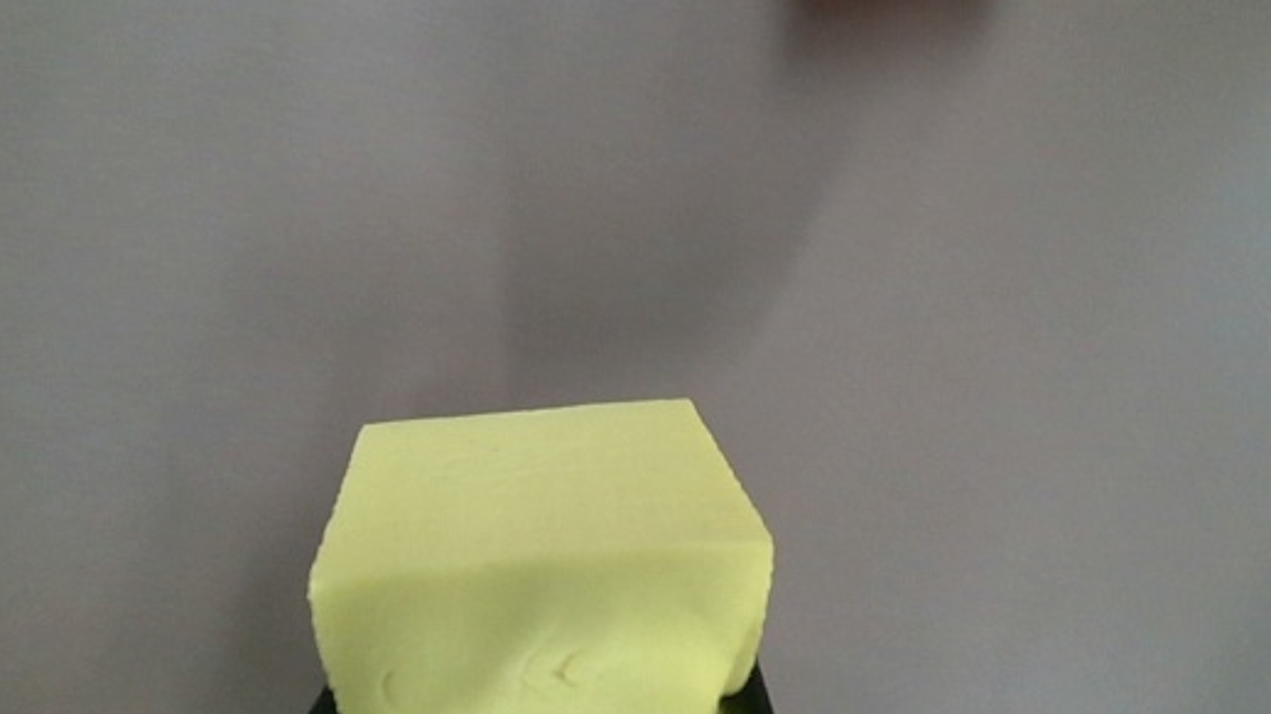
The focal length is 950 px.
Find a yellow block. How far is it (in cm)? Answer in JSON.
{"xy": [543, 580], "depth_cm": 12.6}
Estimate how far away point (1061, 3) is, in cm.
26.0
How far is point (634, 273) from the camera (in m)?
0.260
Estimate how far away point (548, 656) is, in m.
0.127
